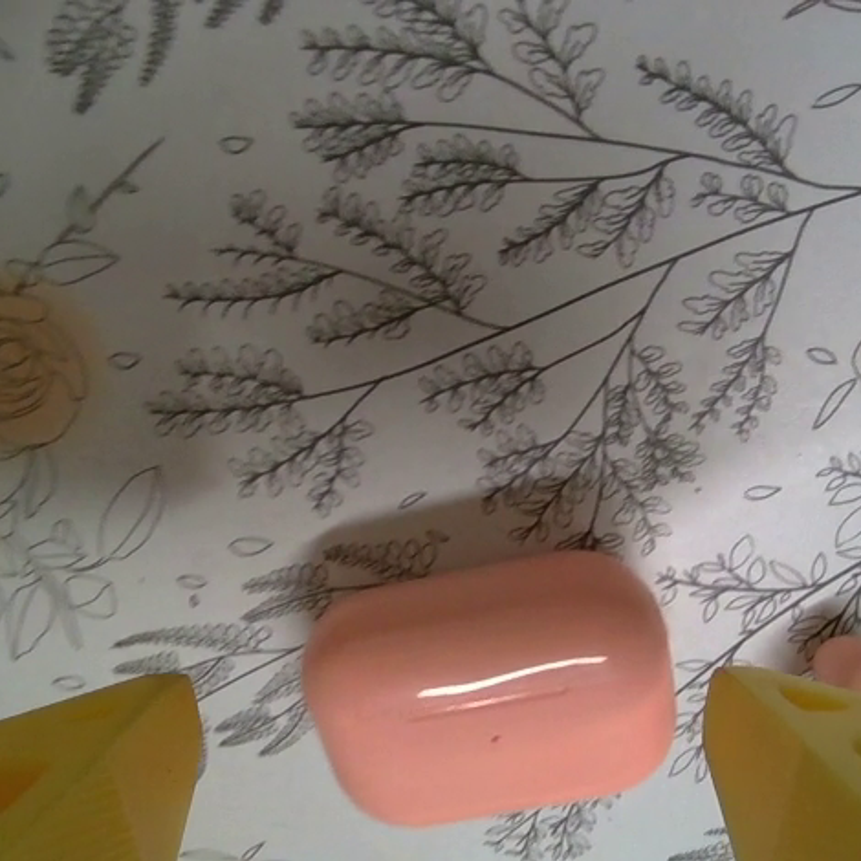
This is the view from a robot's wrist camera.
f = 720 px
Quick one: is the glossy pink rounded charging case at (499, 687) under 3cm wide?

No

